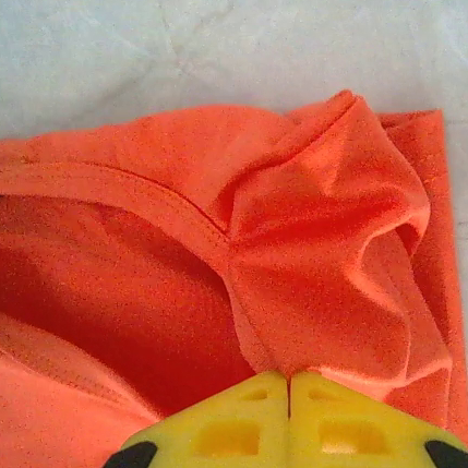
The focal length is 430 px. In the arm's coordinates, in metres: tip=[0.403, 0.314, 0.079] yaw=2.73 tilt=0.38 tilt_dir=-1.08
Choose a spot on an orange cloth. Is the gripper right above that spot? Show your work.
Orange cloth: at (309, 298)
Where the gripper would land: (300, 373)
Error right in the picture: about -0.002 m
Error up in the picture: about 0.014 m
Picture right, in the arm's axes = (cos(yaw), sin(yaw)) = (cos(2.73), sin(2.73)) = (-0.916, 0.400)
Picture up, in the arm's axes = (-sin(yaw), cos(yaw)) = (-0.400, -0.916)
Move = error right * picture right + error up * picture up = -0.002 * (-0.916, 0.400) + 0.014 * (-0.400, -0.916) = (-0.004, -0.014) m
New position = tip + move = (0.403, 0.314) + (-0.004, -0.014) = (0.399, 0.300) m
Length of the move = sqrt((-0.004)^2 + (-0.014)^2) = 0.015 m
Lined up (within 0.02 m)? 0.015 < 0.02, so yes
